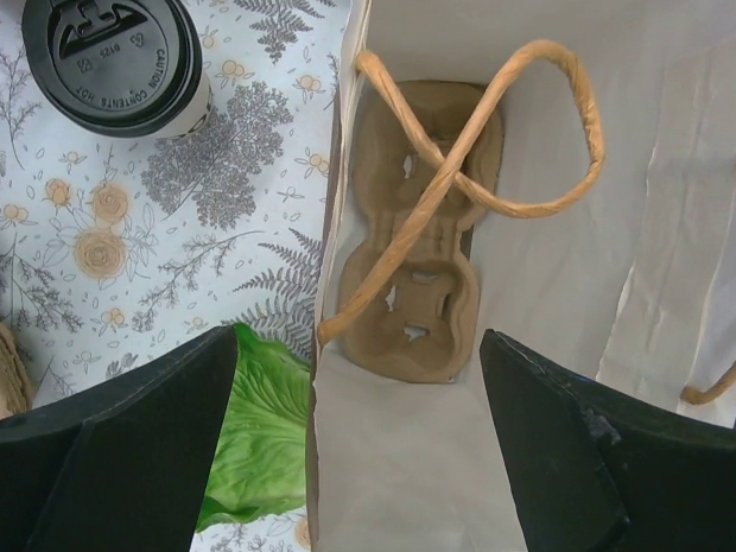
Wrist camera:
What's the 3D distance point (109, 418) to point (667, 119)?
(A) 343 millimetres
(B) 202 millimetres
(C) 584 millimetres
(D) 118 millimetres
(B) 202 millimetres
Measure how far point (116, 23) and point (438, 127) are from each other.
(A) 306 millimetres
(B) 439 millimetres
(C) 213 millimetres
(C) 213 millimetres
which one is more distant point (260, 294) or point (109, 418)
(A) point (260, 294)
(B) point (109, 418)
(A) point (260, 294)
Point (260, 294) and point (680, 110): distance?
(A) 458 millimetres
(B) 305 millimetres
(B) 305 millimetres
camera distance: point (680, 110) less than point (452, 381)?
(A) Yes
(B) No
(A) Yes
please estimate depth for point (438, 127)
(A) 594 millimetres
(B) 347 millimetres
(B) 347 millimetres
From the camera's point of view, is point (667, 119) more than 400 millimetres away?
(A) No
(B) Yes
(A) No
